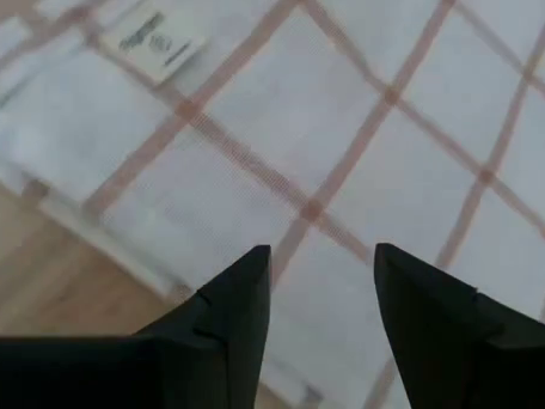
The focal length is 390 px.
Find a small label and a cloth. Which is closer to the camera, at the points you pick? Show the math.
Small label: pixel (152, 38), depth ≈ 15.0 cm
Cloth: pixel (426, 115), depth ≈ 18.5 cm
Depths: 15.0 < 18.5
Answer: small label
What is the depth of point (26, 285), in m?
0.121
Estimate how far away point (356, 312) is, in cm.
15.2
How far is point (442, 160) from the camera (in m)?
0.182
